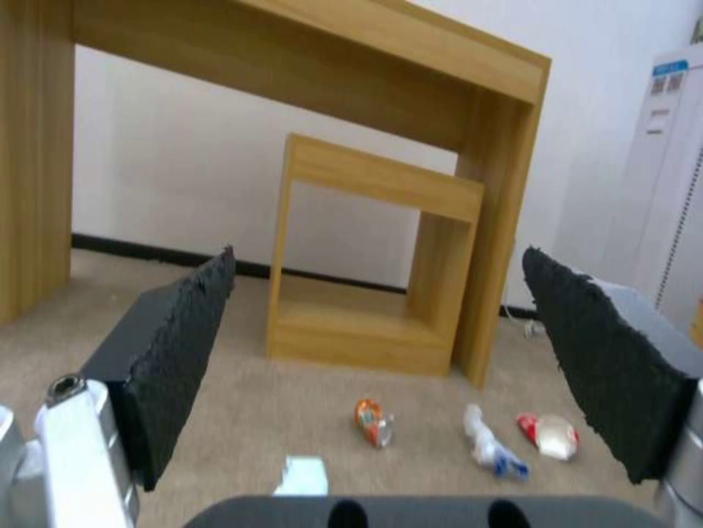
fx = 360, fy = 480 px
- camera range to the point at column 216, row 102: 141 centimeters.
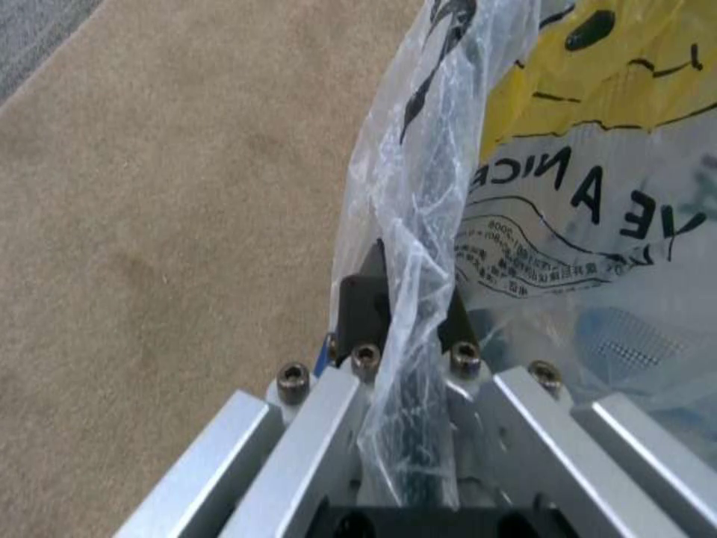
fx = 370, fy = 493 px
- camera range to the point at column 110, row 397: 39 centimeters.
